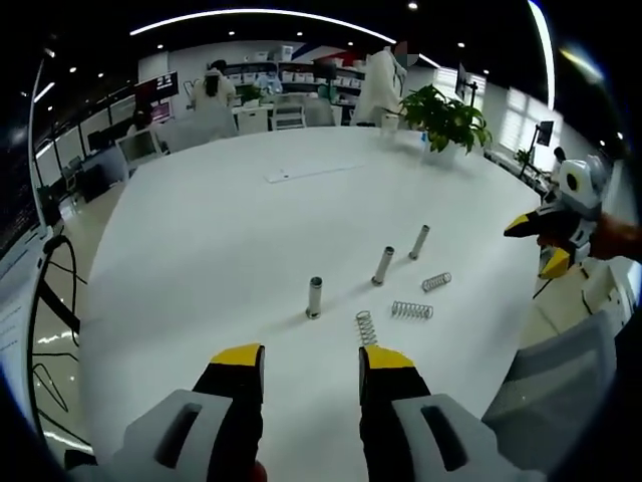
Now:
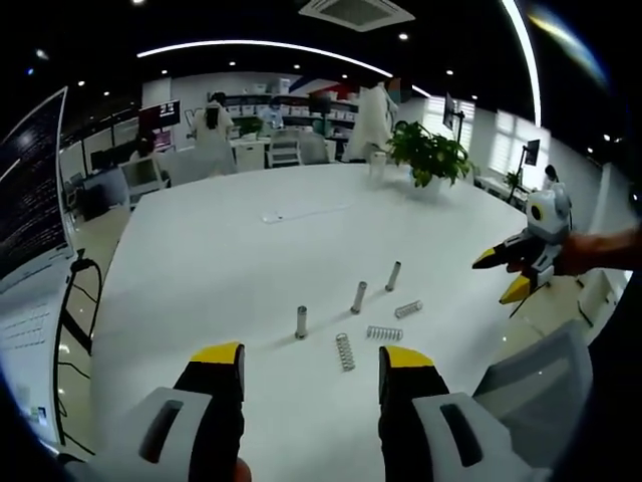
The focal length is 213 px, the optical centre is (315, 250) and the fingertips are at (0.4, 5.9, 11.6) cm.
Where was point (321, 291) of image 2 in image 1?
[336, 258]
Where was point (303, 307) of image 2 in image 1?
[317, 279]
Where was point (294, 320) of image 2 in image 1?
[305, 295]
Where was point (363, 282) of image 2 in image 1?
[389, 247]
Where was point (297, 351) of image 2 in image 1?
[311, 332]
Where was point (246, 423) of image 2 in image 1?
[264, 424]
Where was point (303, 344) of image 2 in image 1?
[317, 323]
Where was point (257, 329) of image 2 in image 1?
[262, 306]
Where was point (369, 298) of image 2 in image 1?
[392, 267]
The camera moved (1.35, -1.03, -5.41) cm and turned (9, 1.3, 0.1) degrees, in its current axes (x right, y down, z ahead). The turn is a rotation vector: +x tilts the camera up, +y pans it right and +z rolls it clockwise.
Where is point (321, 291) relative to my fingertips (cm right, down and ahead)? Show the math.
Same point in image 1: (336, 258)
Lens distortion: small
With the camera's turn undone = (336, 258) rotated by (-9, -1.3, -0.1) degrees = (332, 292)
Shift in x = 332 - 321 = 11 px
Pixels from centre = 332 - 315 = 17 px
Depth = (focal length · move right - pixels from centre · move ahead) / shift = (213 · 1.35 - 17 · (-5.41)) / 11 = (287.55 - (-91.97)) / 11 = 379.52 / 11 = 34.5 cm
Right of the camera ≈ 1.0 cm
Down from the camera ≈ 6.8 cm
Offset = (right, down, depth) - fingertips = (1.0, 6.8, 34.5) - (0.4, 5.9, 11.6) = (0.6, 0.9, 22.9) cm
Between the fingers? no
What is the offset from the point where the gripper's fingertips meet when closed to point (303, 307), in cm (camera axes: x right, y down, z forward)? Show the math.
Same point in image 1: (317, 279)
Lens distortion: small
With the camera's turn undone = (317, 279) rotated by (-9, -1.3, -0.1) degrees = (312, 314)
Shift in x = 312 - 303 = 9 px, too small to triangulate
Depth by eye ≈ 24.9 cm
Right of the camera ≈ -1.5 cm
Down from the camera ≈ 6.9 cm
Offset = (right, down, depth) - fingertips = (-1.5, 6.9, 24.9) - (0.4, 5.9, 11.6) = (-1.9, 1.0, 13.3) cm
Between the fingers? no
